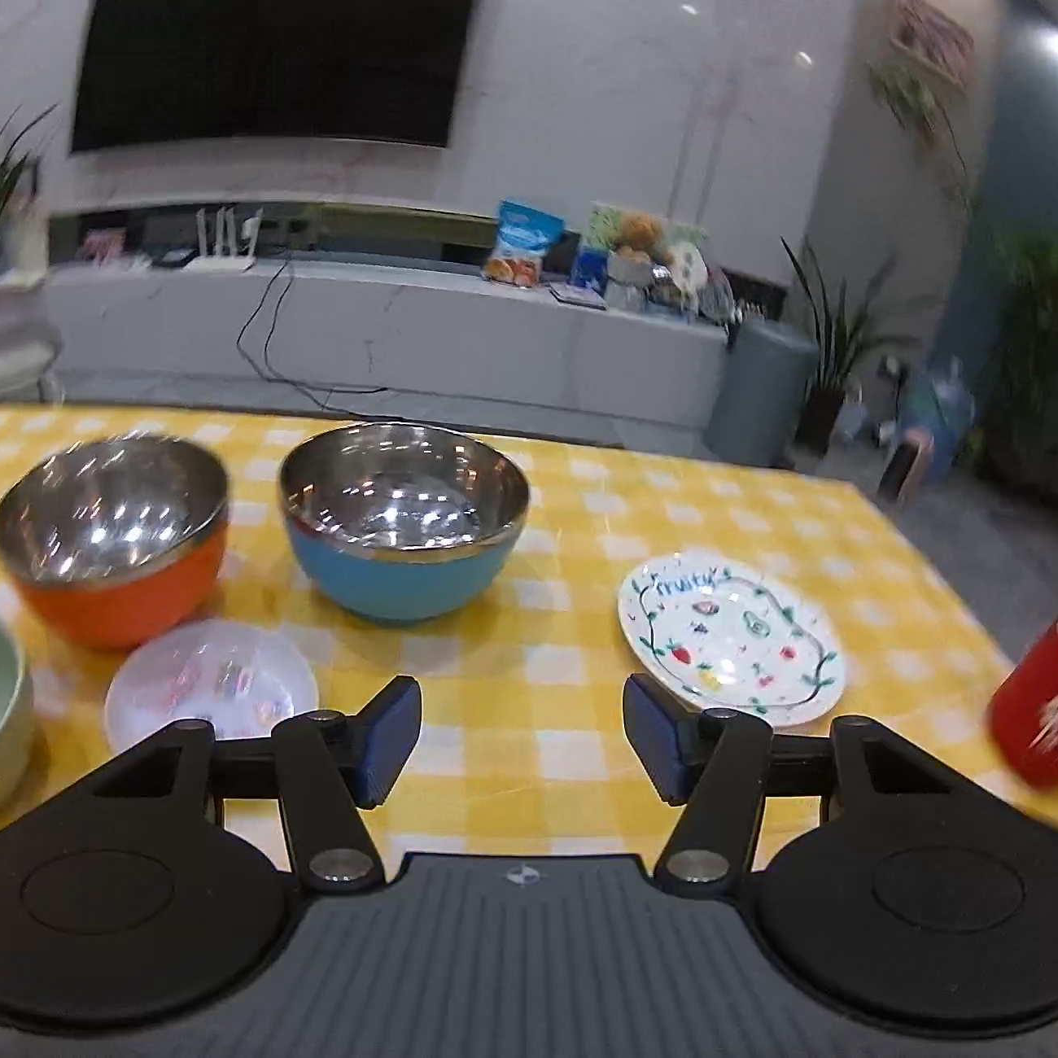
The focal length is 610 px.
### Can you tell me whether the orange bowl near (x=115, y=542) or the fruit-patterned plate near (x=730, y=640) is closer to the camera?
Closer: the orange bowl

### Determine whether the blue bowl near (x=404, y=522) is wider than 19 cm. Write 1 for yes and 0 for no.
0

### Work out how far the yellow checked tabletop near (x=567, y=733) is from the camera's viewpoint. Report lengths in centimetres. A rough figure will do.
Its depth is about 26 cm.

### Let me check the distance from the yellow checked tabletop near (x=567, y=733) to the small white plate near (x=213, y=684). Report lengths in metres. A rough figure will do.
They're about 0.16 m apart.

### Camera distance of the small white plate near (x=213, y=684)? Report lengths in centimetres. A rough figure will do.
Looks like 24 cm.

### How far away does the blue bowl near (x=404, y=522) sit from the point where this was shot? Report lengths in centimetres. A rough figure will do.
About 31 cm.

